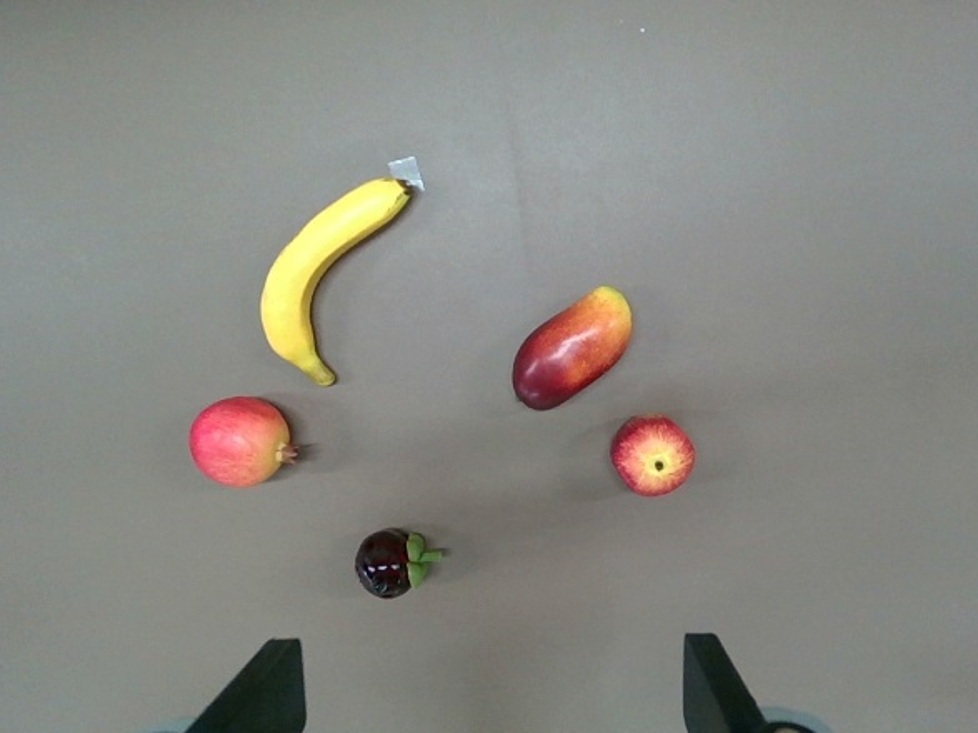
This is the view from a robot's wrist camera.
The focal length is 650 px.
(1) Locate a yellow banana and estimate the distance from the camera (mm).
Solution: (319, 275), 541 millimeters
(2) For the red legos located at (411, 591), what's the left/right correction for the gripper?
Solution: red legos not visible
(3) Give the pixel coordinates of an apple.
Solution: (650, 455)
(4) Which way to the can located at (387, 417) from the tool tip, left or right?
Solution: not in the image
